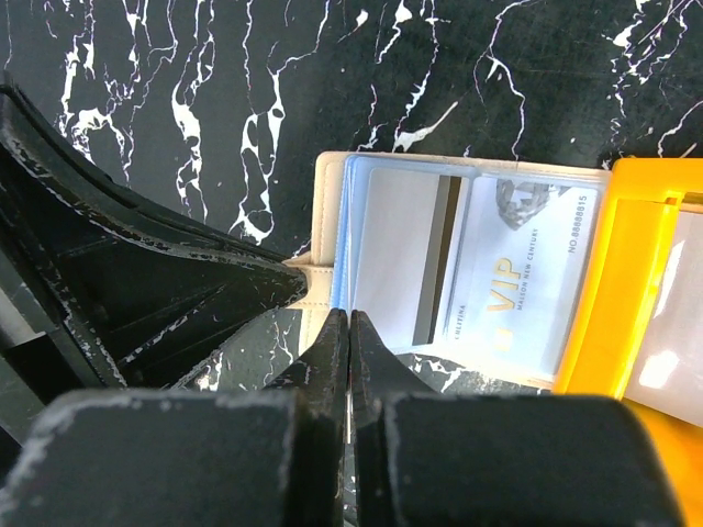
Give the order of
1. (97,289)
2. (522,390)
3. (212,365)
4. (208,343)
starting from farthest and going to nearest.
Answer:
(212,365), (522,390), (208,343), (97,289)

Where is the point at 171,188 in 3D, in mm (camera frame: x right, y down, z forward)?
(-118, -51, 274)

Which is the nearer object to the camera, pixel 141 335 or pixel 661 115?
pixel 141 335

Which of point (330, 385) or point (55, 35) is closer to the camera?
point (330, 385)

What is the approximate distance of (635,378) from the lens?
0.620 feet

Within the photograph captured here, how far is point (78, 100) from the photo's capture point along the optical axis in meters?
0.288

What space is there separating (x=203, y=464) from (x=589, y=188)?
193 millimetres

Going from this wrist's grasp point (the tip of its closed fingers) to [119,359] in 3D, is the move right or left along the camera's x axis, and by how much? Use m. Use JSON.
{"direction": "left", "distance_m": 0.072}

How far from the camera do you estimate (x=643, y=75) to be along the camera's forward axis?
17.9 cm

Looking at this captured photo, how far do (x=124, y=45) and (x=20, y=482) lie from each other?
0.307 metres

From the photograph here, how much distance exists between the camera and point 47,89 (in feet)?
0.969

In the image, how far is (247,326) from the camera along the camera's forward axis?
0.571 feet

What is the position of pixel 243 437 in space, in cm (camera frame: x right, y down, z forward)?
(-0.9, 1.3, 3.3)

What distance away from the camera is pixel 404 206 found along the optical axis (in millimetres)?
197

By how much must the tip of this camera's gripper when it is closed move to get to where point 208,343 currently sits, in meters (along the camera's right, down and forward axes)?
(-0.054, 0.009, 0.013)

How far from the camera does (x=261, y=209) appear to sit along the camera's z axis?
0.255 meters

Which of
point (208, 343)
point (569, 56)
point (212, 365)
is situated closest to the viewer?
point (208, 343)

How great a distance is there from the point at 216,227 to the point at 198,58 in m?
0.100

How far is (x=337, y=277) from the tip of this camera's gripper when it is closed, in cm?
4.4

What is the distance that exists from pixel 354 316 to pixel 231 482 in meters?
0.107

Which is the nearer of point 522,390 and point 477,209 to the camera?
point 477,209

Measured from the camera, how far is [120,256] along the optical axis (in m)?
0.127

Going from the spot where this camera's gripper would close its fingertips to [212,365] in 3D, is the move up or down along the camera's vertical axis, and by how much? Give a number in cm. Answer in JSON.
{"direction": "down", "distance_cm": 4.6}

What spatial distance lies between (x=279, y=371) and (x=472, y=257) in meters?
0.143

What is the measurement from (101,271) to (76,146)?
0.733 ft

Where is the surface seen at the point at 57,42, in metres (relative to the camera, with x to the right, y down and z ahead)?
(-0.199, -0.151, 0.285)

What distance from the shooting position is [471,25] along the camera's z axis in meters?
0.198
